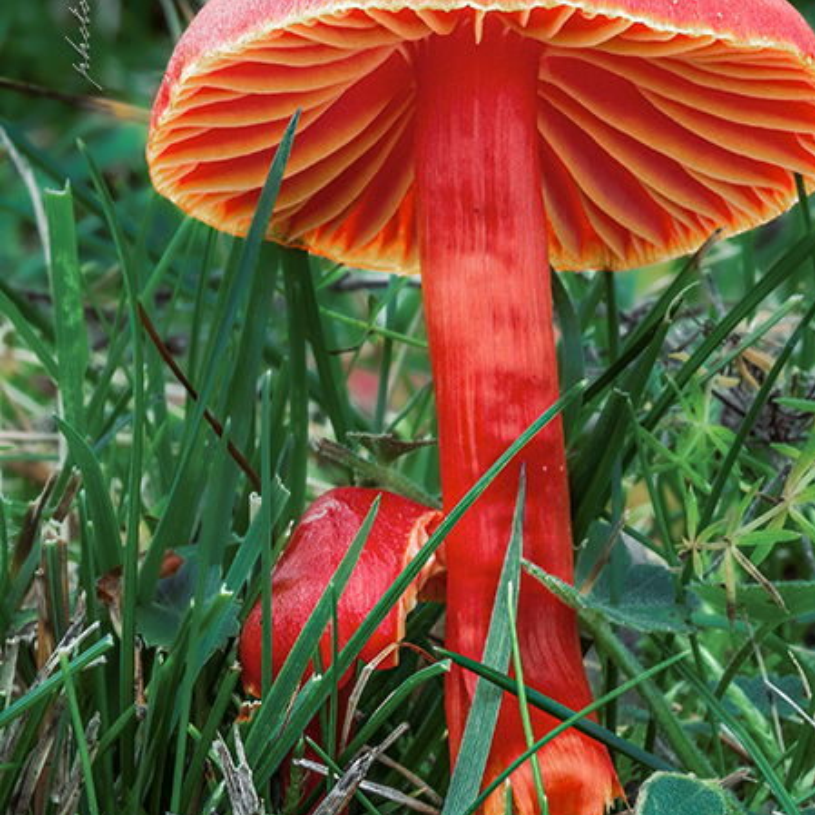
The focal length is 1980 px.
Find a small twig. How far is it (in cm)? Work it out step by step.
Pixel: (195, 396)
Edges: (138, 302), (260, 492)
Size in the image = sqrt((260 - 138)**2 + (492 - 302)**2) = 226 px
Physical size ~ 1.9 cm
Depth = focal length * physical size / size in the image = 1980 * 1.9 / 226 = 16.6 cm
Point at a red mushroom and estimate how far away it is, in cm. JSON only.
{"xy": [498, 175], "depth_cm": 16.6}
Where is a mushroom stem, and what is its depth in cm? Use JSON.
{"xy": [501, 396], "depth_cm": 16.5}
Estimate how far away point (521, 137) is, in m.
0.167
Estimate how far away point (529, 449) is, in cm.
16.3
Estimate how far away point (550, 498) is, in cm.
16.4
